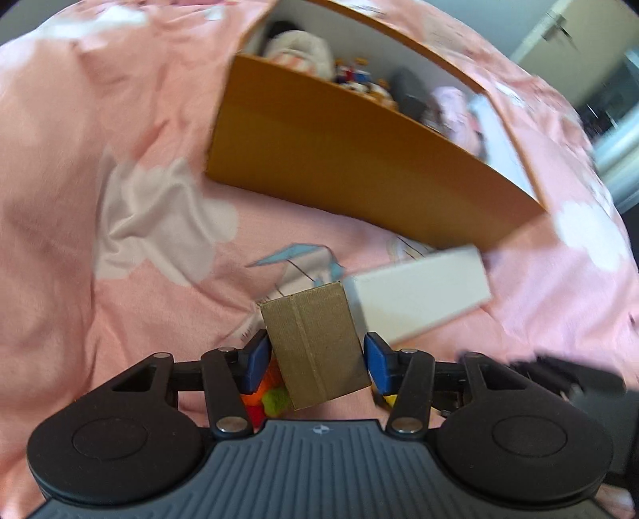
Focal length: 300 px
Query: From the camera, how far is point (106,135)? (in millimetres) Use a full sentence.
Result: From the look of it, point (106,135) is 164 millimeters from the camera.
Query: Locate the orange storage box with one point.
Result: (359,171)
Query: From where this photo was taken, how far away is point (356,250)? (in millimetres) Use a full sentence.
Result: Point (356,250) appears at a camera distance of 254 millimeters.
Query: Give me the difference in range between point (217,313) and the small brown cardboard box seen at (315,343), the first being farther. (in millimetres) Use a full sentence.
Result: The additional distance from the camera to point (217,313), beyond the small brown cardboard box seen at (315,343), is 54 millimeters.
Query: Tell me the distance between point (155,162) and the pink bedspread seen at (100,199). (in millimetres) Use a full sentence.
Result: The actual distance between point (155,162) and the pink bedspread seen at (100,199) is close to 61 millimeters.
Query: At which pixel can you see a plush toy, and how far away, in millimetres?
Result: (300,52), 245 millimeters
